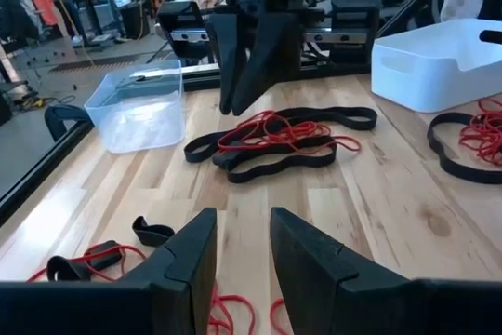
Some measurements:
the white basket near x=439, y=69 approach depth from the jaw tips (cm) ... 31.1
the white basket near x=439, y=69 L/R of the fingertips ... right
Camera frame vertical offset sign from the gripper's centerline for the white basket near x=439, y=69 ... up
